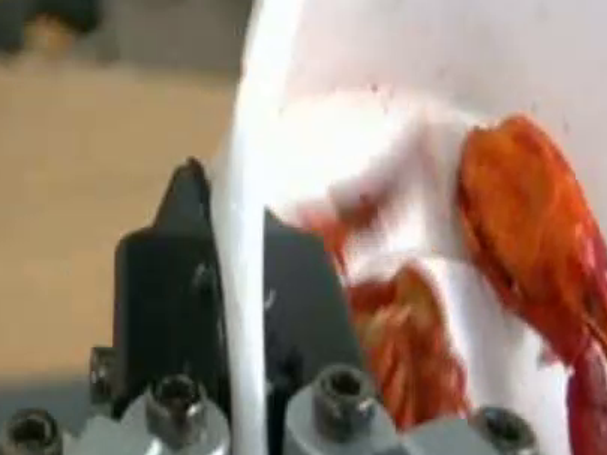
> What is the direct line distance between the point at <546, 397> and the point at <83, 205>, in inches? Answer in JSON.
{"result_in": 16.0}
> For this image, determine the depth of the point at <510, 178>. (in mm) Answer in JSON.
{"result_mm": 224}
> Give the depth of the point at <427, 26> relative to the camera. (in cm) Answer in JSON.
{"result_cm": 21.9}
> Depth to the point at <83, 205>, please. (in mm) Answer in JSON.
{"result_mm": 547}
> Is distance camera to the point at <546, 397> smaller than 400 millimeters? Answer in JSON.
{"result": true}
